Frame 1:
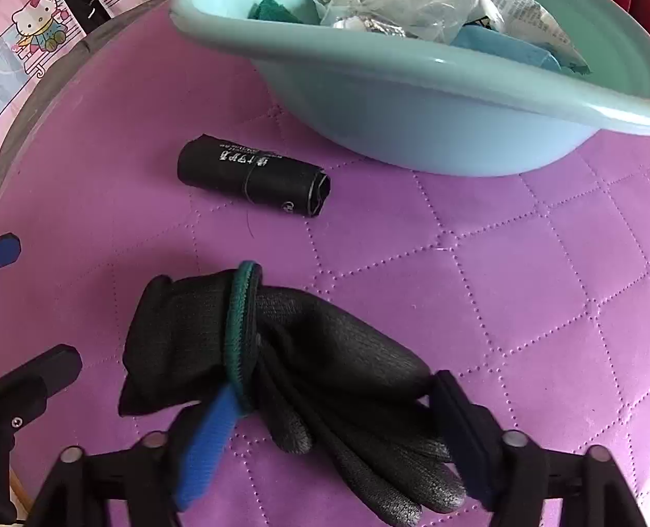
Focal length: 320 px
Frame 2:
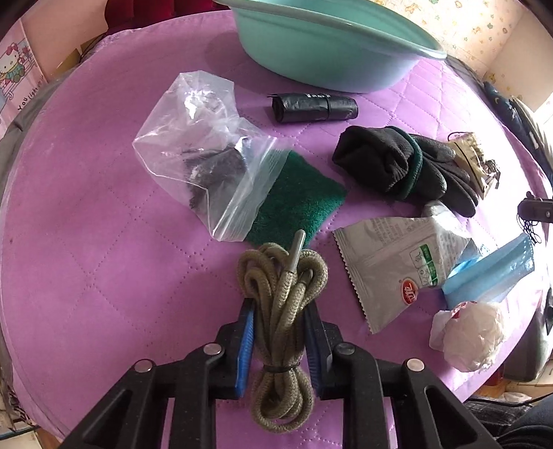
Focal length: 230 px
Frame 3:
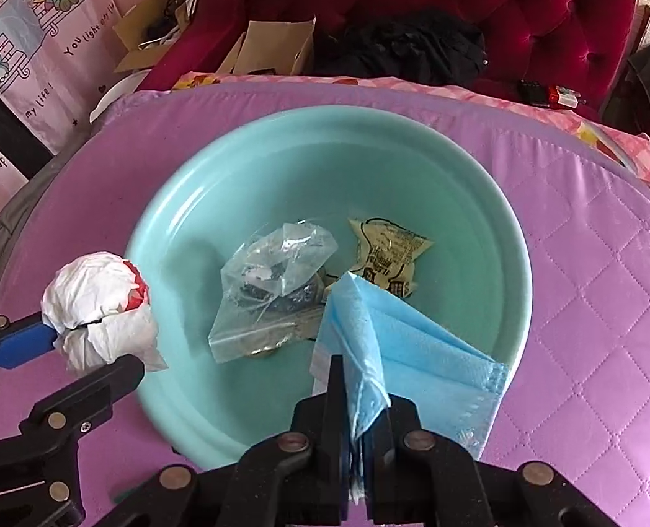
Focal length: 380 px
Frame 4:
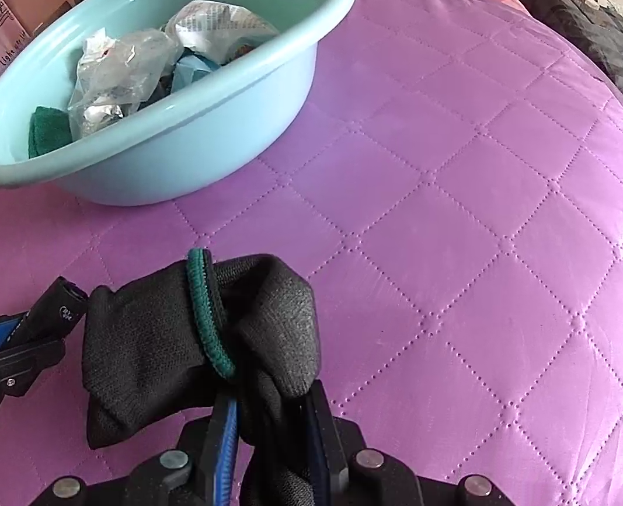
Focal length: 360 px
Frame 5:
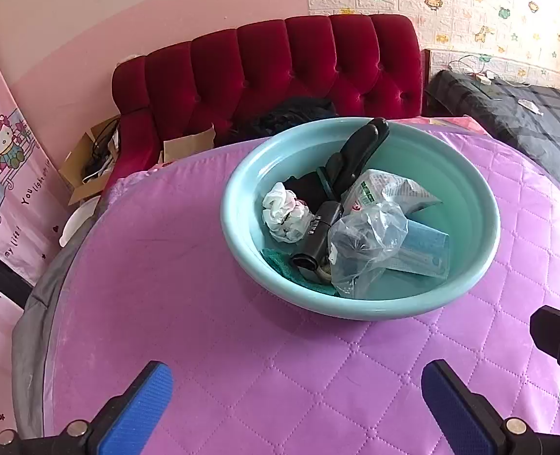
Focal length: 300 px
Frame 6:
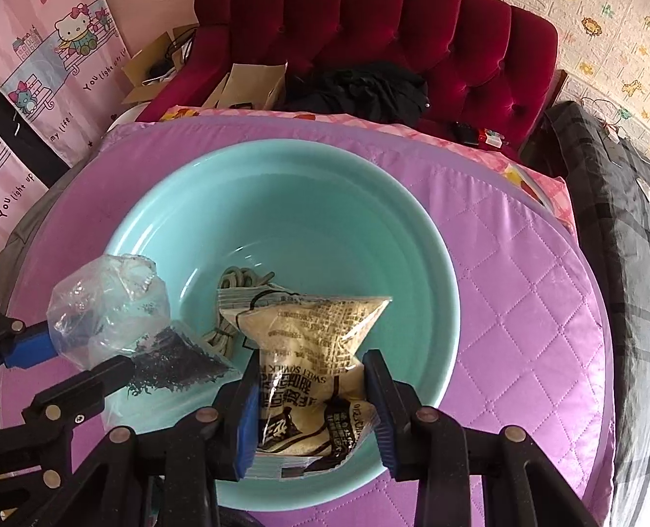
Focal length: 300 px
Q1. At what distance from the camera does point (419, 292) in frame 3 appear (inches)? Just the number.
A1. 11.7

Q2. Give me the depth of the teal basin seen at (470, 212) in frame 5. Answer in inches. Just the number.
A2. 10.4

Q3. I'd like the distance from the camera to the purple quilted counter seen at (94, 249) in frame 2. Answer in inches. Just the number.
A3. 5.0

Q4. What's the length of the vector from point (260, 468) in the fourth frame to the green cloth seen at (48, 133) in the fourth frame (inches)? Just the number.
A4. 10.2

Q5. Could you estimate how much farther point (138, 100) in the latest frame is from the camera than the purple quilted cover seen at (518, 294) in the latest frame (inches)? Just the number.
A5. 21.9

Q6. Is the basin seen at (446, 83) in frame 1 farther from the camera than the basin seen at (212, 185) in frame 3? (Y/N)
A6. N

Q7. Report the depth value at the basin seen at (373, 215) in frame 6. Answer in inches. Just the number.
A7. 9.2

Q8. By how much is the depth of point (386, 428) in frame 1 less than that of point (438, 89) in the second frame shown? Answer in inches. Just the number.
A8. 6.8

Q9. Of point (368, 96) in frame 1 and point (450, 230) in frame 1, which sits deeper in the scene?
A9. point (450, 230) in frame 1

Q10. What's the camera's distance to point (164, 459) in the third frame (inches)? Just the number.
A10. 10.8

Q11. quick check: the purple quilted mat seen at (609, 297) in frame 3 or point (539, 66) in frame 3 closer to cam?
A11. purple quilted mat seen at (609, 297) in frame 3

